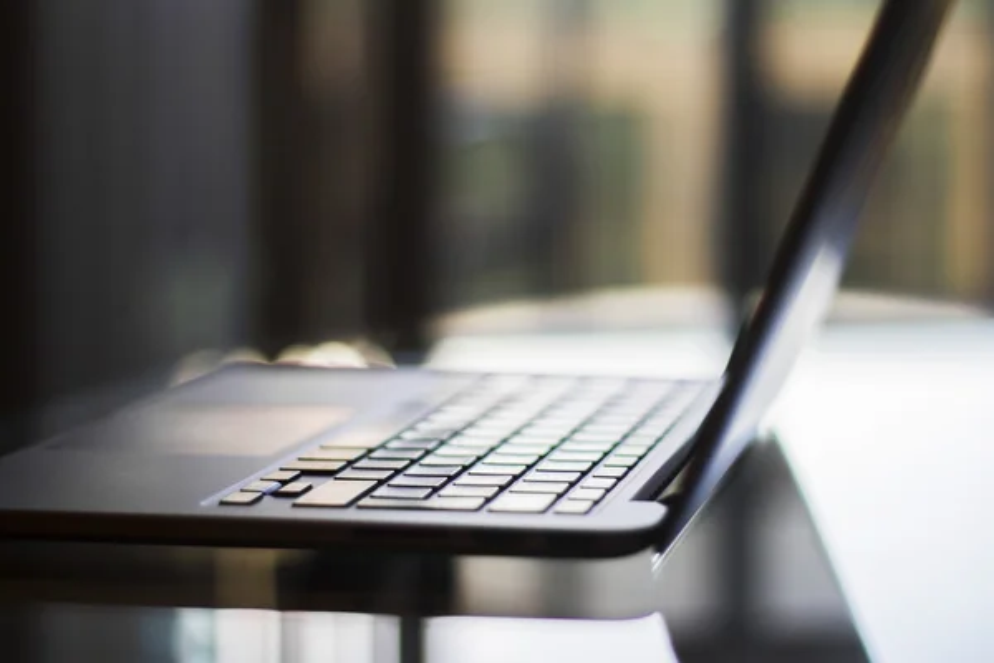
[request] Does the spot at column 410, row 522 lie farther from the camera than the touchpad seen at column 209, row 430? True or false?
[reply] False
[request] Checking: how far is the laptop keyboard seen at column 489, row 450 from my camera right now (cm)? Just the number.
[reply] 70.7
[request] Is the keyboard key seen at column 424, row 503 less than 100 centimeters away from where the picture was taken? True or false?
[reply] True
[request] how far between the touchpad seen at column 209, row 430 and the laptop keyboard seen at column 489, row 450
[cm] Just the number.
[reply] 11.3
